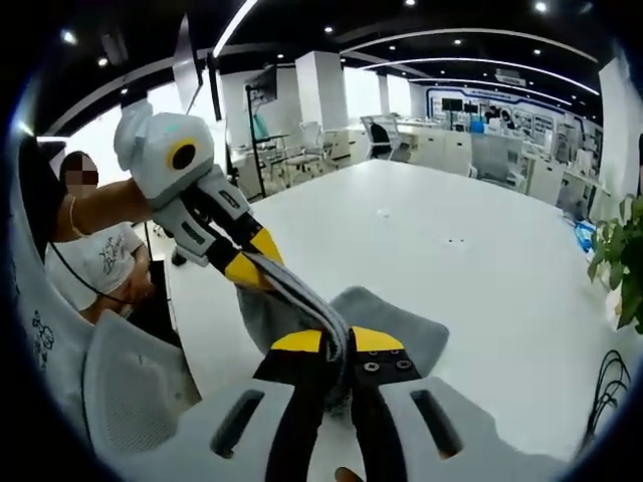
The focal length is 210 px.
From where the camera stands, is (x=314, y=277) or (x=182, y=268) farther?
(x=182, y=268)

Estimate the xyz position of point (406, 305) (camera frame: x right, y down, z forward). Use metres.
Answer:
(0.126, 0.122, 0.331)

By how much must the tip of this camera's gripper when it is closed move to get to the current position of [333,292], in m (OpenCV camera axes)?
(-0.010, 0.053, 0.253)

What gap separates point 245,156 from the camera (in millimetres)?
2211

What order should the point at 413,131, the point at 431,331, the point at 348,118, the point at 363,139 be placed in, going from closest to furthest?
the point at 431,331 → the point at 413,131 → the point at 363,139 → the point at 348,118

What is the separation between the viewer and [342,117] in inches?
169.81

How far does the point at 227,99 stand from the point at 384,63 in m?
4.324

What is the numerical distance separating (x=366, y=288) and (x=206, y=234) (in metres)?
0.294

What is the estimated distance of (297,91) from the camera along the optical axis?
14.054ft

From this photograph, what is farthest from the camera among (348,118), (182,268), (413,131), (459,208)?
(348,118)

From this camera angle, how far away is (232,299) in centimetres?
38.1

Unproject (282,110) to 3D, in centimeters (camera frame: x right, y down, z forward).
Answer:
(-115.8, -287.6, 426.0)

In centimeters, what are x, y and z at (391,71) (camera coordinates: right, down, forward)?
(189.7, -524.0, 517.0)

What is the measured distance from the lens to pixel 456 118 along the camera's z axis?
4500 mm

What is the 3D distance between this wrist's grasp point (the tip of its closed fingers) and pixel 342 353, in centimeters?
3.5

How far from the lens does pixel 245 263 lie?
0.544 feet

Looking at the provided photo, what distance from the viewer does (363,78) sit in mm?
4843

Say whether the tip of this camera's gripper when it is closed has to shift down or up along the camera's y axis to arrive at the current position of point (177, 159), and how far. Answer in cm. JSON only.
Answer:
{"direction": "up", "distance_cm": 11.3}

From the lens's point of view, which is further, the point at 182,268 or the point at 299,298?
the point at 182,268

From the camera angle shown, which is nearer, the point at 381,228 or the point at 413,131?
the point at 381,228

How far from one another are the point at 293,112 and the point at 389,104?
3170 millimetres

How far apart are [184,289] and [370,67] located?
22.708 ft

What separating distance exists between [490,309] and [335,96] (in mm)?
4902

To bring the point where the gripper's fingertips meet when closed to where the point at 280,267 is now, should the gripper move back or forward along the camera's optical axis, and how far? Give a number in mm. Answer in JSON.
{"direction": "forward", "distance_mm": 39}

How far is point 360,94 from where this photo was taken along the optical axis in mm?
4952

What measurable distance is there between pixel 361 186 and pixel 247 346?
2.339 ft

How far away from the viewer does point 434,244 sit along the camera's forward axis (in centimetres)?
46.3
